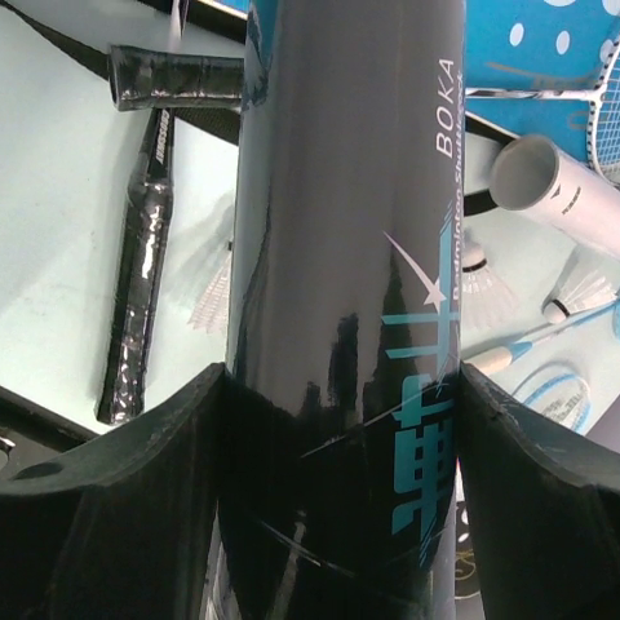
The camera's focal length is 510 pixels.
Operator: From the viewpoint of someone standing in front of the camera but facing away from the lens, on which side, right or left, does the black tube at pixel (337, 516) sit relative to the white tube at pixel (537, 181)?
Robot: Left.
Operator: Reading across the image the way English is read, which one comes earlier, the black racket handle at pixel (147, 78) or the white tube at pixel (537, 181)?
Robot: The black racket handle.
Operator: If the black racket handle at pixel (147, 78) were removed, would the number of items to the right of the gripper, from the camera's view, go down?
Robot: No.
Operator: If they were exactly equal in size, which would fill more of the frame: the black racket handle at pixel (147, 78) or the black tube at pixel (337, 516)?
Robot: The black tube.
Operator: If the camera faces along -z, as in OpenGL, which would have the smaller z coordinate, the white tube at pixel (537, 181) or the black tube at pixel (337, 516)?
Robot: The white tube.
